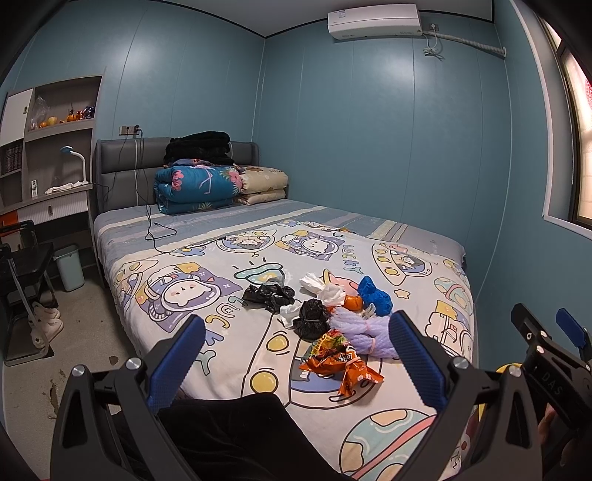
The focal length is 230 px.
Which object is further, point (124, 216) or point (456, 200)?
point (456, 200)

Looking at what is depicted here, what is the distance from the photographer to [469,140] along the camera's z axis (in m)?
1.215

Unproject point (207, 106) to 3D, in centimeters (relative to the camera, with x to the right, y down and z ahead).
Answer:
(-94.6, -152.5, 191.5)

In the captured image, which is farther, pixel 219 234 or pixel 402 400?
pixel 219 234

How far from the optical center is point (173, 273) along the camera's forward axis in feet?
2.026

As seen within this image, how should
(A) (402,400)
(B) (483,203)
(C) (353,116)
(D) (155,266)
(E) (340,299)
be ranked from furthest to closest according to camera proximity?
(C) (353,116)
(B) (483,203)
(D) (155,266)
(E) (340,299)
(A) (402,400)

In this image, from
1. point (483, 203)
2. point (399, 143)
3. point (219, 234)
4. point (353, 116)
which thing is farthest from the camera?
point (353, 116)

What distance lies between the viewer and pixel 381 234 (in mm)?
1386

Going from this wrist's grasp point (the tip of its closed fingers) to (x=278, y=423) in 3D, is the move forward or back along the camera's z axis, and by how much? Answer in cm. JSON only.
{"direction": "forward", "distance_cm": 11.5}

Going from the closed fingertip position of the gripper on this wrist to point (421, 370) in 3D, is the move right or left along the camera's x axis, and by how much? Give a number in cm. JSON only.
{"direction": "right", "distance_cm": 5.3}

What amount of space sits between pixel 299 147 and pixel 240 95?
1030 millimetres

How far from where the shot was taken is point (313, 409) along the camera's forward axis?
0.903 ft

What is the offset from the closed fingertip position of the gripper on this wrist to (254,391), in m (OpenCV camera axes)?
(-0.066, 0.188, 0.178)

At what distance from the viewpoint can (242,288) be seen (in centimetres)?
60.5

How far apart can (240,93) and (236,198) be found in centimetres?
140.6

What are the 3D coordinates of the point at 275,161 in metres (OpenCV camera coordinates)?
(-0.233, -1.005, 2.422)

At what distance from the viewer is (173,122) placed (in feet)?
5.554

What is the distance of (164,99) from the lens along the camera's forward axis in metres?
1.515

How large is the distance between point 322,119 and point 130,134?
1.816m

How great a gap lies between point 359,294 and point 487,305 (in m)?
1.286

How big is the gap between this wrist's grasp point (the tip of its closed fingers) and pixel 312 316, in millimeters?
302

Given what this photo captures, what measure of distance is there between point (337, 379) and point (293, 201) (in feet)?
6.905

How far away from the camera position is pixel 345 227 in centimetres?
138.3

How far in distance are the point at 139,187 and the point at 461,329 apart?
2.179 meters

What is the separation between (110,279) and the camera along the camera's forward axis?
711 millimetres

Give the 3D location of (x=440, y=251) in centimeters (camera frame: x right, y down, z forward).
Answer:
(84.0, 0.4, 113.5)
